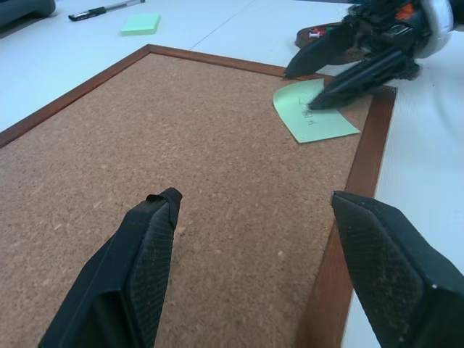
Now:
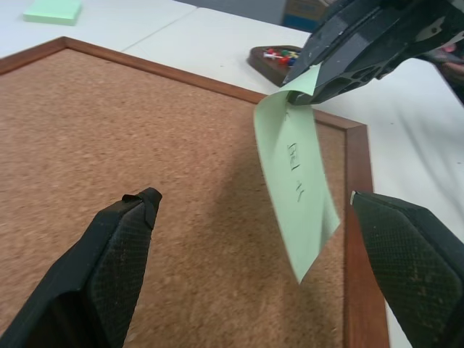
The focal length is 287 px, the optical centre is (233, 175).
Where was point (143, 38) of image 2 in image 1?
[206, 35]
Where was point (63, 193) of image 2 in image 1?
[151, 148]
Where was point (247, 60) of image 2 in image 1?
[295, 42]
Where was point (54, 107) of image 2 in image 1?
[144, 96]
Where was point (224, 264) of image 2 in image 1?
[251, 189]
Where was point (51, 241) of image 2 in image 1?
[145, 174]
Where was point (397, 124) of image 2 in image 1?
[442, 84]
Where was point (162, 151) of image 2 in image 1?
[215, 119]
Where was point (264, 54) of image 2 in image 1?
[310, 34]
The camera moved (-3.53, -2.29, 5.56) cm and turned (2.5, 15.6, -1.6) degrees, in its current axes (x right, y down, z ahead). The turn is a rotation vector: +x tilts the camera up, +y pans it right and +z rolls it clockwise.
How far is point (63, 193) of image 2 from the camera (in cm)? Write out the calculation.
Same point in image 1: (151, 148)
Lens distortion: small
Corrected for the turn = (151, 148) rotated by (-2.5, -15.6, 1.6) degrees = (58, 154)
Shift in y = 154 - 193 = -39 px
Pixels from centre = 154 - 175 = -21 px
Depth = (focal length × move down - pixels from centre × move ahead) / shift = (287 × (-2.29) - (-21) × 5.56) / (-39) = (-657.23 - (-116.76)) / (-39) = -540.47 / (-39) = 13.9 cm
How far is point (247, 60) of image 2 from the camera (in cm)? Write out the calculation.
Same point in image 1: (295, 42)
Lens distortion: small
Corrected for the turn = (295, 42) rotated by (-2.5, -15.6, 1.6) degrees = (219, 60)
Shift in x = 219 - 247 = -28 px
Pixels from centre = 219 - 233 = -14 px
Depth = (focal length × move right - pixels from centre × move ahead) / shift = (287 × (-3.53) - (-14) × 5.56) / (-28) = (-1013.11 - (-77.84)) / (-28) = -935.27 / (-28) = 33.4 cm
